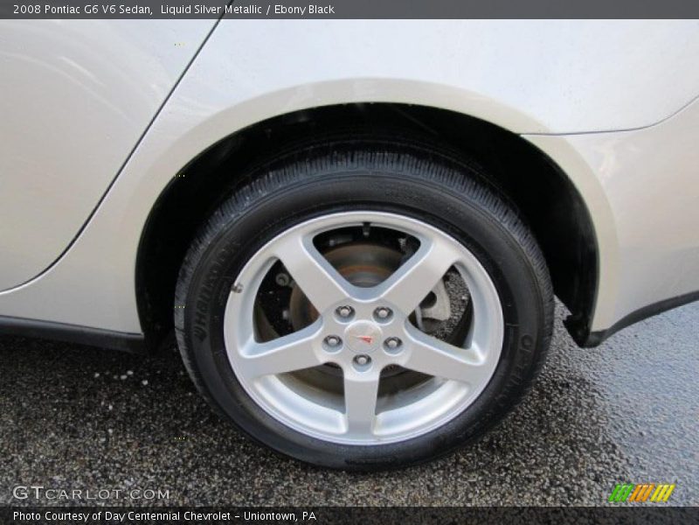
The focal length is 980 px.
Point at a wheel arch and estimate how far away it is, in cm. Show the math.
Position in the image: (432, 123)
Endpoints: (156, 200), (583, 197)
Span in pixels = sqrt((583 - 156)**2 + (200 - 197)**2) = 427 px
Physical span ~ 70.6 cm
Distance from the camera = focal length * physical span / span in pixels = 980 * 70.6 / 427 = 162.0 cm
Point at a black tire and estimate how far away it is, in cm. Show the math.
Position in the image: (379, 191)
Endpoints: (177, 285), (547, 269)
Span in pixels = sqrt((547 - 177)**2 + (285 - 269)**2) = 370 px
Physical span ~ 57.7 cm
Distance from the camera = focal length * physical span / span in pixels = 980 * 57.7 / 370 = 152.8 cm
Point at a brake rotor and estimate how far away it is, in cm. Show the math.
Position in the image: (352, 269)
Endpoints: (289, 313), (390, 248)
Span in pixels = sqrt((390 - 289)**2 + (313 - 248)**2) = 120 px
Physical span ~ 20.4 cm
Distance from the camera = focal length * physical span / span in pixels = 980 * 20.4 / 120 = 166.6 cm
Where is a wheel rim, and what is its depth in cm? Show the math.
Position in the image: (363, 338)
Endpoints: (224, 335), (501, 335)
Span in pixels = 501 - 224 = 277 px
Physical span ~ 46.1 cm
Distance from the camera = focal length * physical span / span in pixels = 980 * 46.1 / 277 = 163.1 cm
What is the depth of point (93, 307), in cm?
162.3
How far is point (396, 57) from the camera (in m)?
1.404
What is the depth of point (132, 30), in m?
1.410
